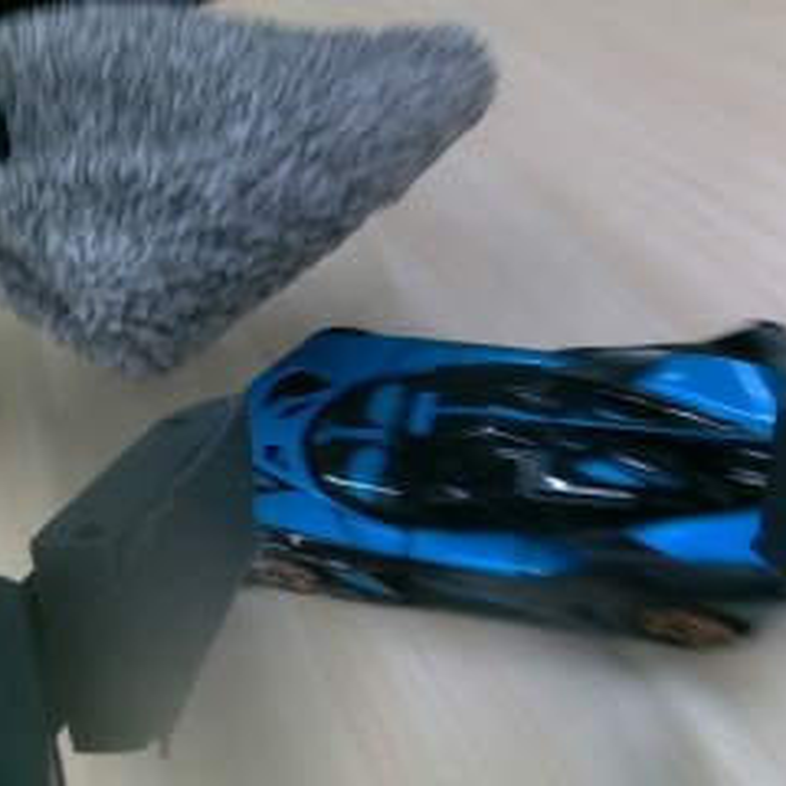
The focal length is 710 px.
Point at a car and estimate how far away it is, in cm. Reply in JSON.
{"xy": [509, 483], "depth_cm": 15.0}
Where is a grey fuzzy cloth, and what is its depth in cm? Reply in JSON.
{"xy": [316, 119], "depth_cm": 13.9}
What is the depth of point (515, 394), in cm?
16.2
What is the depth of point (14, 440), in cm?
21.8
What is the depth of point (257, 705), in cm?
15.8
